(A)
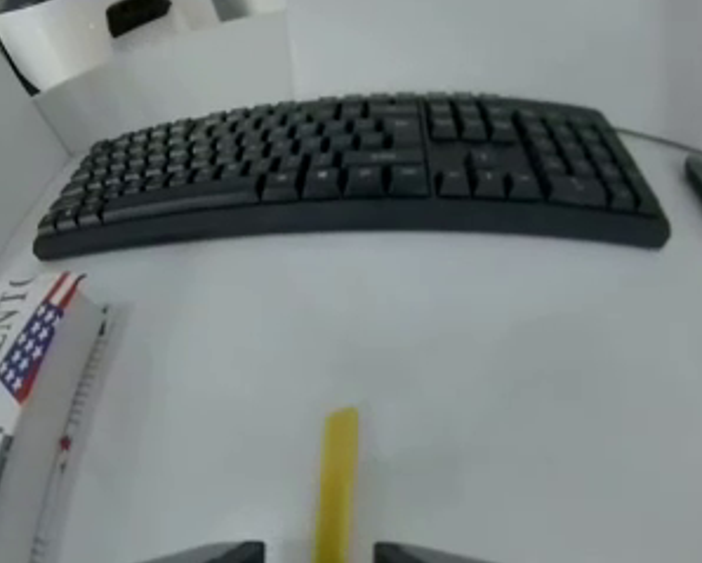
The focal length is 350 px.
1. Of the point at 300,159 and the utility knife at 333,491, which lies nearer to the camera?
the utility knife at 333,491
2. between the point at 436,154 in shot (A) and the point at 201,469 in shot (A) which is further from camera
the point at 436,154 in shot (A)
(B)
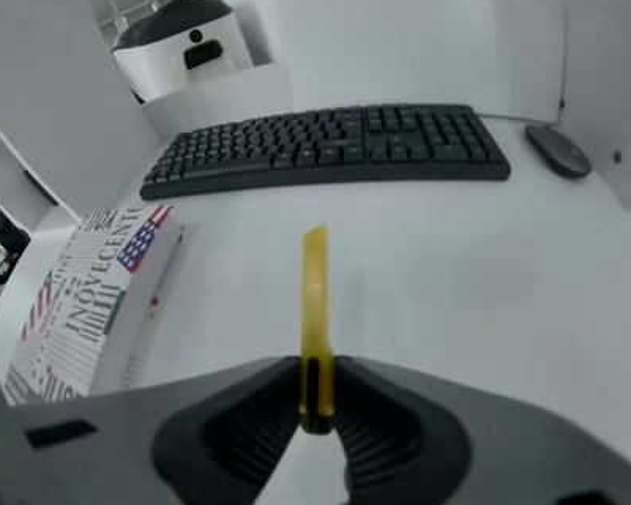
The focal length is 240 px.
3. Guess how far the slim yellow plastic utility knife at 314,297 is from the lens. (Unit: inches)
4.6 inches
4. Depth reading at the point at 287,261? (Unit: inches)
7.4 inches
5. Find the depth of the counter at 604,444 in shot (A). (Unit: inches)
4.8 inches
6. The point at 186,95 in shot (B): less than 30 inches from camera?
yes
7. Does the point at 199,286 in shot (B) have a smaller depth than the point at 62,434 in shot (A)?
no
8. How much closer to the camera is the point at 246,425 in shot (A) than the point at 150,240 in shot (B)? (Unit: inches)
1.7 inches
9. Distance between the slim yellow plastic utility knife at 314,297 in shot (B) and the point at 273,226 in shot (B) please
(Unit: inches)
4.4 inches
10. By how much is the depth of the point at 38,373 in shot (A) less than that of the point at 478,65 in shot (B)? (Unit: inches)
3.7 inches
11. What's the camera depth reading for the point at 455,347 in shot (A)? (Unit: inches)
6.1 inches
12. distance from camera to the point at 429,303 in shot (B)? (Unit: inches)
5.9 inches
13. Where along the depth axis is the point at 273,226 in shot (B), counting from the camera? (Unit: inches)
8.3 inches
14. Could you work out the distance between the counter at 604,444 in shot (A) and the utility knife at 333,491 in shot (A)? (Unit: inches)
4.4 inches
